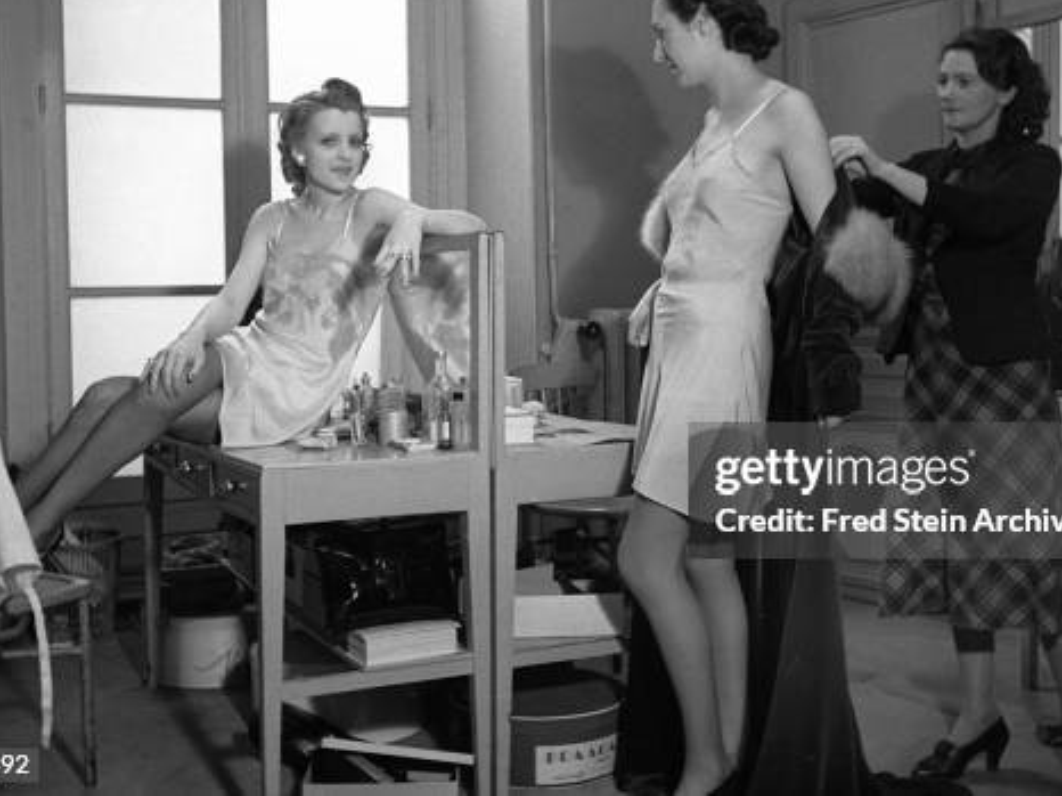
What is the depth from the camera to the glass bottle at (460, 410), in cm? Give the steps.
Opposite edges: (461, 378), (465, 449)
Real span across the view ≈ 14.6 cm
Apparent span = √((465 - 461)² + (449 - 378)²) = 71 px
Focal length ≈ 1340 px
Distance = focal length × real span / apparent span = 1340 × 14.6 / 71 = 275.5 cm
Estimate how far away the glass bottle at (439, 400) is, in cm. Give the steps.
Opposite edges: (438, 352), (437, 448)
Real span across the view ≈ 20.2 cm
Apparent span = √((438 - 437)² + (448 - 352)²) = 96 px
Distance = focal length × real span / apparent span = 1340 × 20.2 / 96 = 282.0 cm
